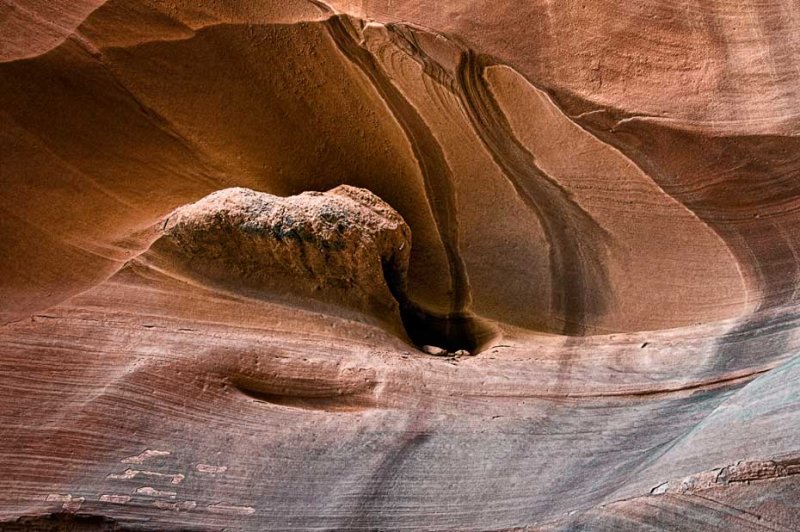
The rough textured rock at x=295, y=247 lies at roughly 12.6 ft from the camera.
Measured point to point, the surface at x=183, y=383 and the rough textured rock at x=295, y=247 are 2.0 ft apart.
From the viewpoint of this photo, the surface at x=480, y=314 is 13.3 ft away.
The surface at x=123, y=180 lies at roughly 13.5 ft from the camera.
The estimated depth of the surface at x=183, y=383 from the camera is 11.6 ft.
